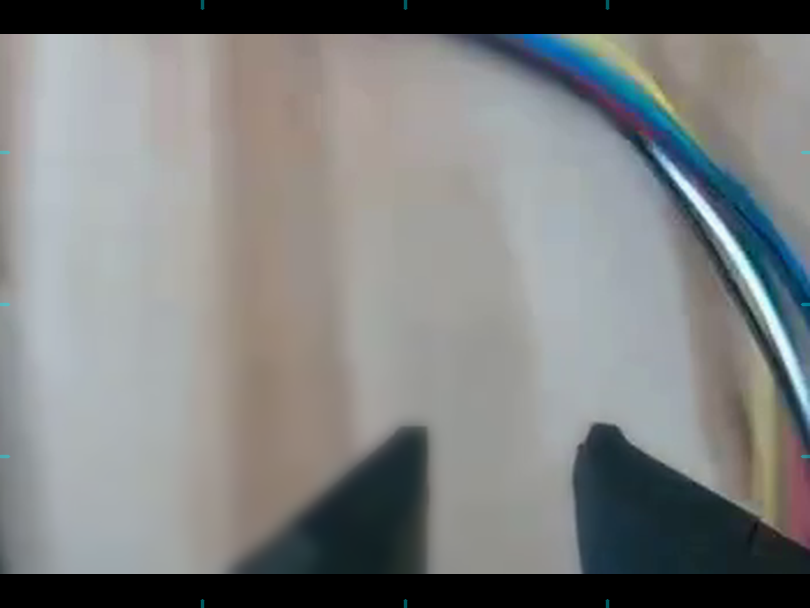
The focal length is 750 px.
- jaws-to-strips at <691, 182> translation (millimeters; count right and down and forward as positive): 51, -27, 85
